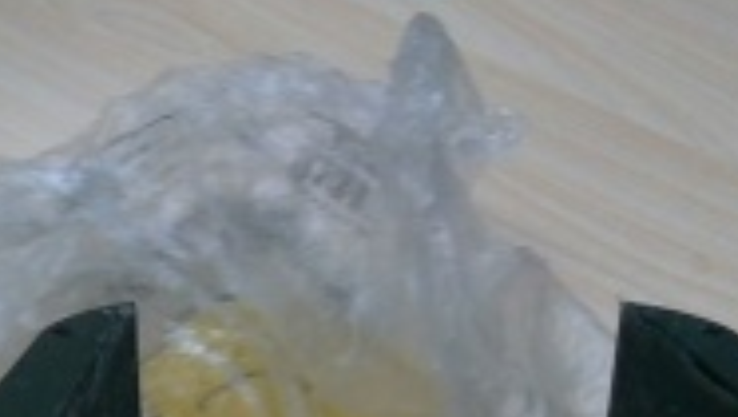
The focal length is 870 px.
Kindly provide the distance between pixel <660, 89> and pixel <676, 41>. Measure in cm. 2.4
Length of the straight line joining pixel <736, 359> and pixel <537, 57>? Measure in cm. 20.9
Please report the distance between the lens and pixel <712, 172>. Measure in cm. 26.1
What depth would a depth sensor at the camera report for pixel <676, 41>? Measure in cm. 29.4
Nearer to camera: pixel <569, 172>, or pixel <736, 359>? pixel <736, 359>
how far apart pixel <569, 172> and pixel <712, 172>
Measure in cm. 4.2
